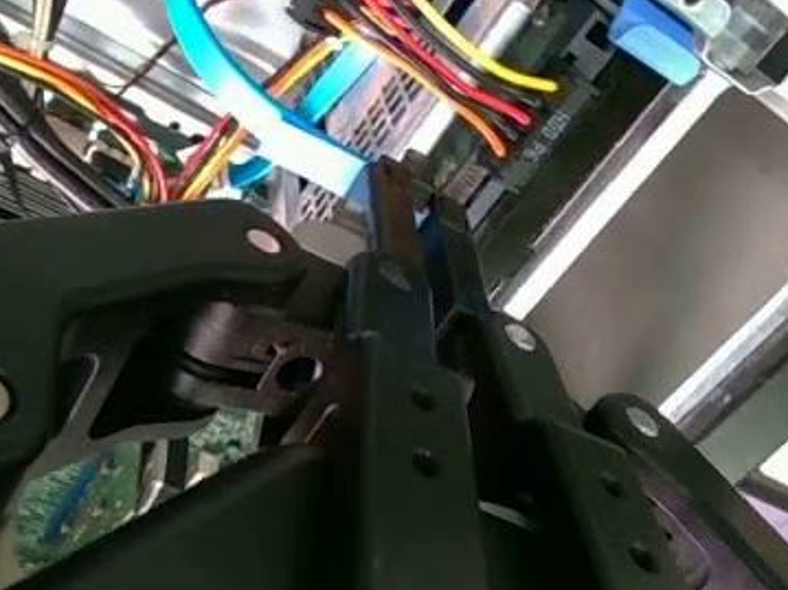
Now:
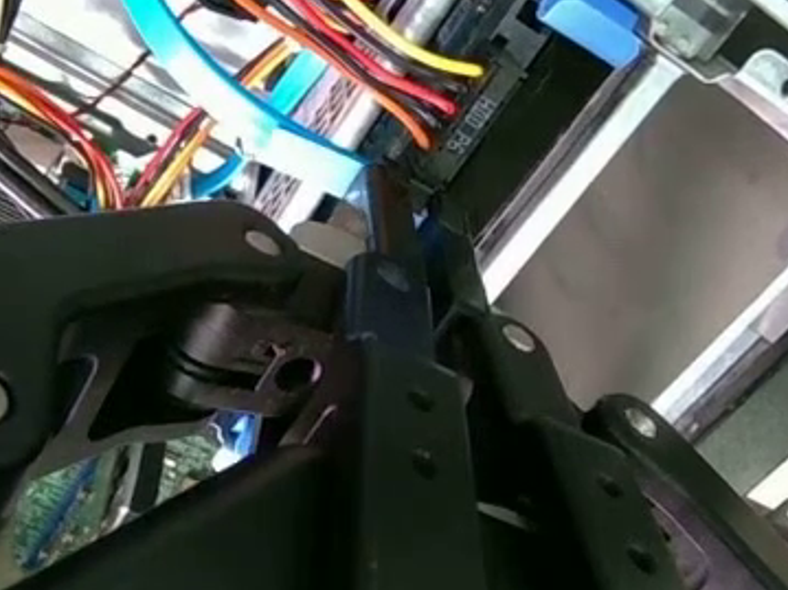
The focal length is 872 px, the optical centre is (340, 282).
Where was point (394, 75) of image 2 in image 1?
[472, 88]
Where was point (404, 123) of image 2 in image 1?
[483, 134]
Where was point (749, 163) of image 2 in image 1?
[760, 155]
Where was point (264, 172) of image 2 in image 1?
hidden
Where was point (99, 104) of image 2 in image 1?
[125, 93]
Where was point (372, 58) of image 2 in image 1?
[453, 72]
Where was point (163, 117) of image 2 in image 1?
[184, 105]
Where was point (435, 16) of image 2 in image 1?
[510, 34]
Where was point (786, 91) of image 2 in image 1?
out of view
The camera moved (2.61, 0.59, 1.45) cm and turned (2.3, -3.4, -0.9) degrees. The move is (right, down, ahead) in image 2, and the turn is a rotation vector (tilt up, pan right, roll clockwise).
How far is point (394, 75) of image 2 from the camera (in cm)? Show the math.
In image 1: (472, 88)
Lens distortion: small
Corrected for the turn = (472, 88) rotated by (-2.3, 3.4, 0.9) degrees = (527, 125)
Parallax in x = 527 − 394 = 133 px
Pixels from centre = 527 − 340 = 187 px
Depth = (focal length × move right − pixels from centre × move ahead) / parallax = (872 × 2.61 − 187 × 1.45) / 133 = (2275.92 − 271.15) / 133 = 2004.77 / 133 = 15.1 cm
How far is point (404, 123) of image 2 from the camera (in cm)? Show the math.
In image 1: (483, 134)
Lens distortion: small
Corrected for the turn = (483, 134) rotated by (-2.3, 3.4, 0.9) degrees = (538, 171)
Parallax in x = 538 − 404 = 134 px
Pixels from centre = 538 − 340 = 198 px
Depth = (focal length × move right − pixels from centre × move ahead) / parallax = (872 × 2.61 − 198 × 1.45) / 134 = (2275.92 − 287.1) / 134 = 1988.82 / 134 = 14.8 cm
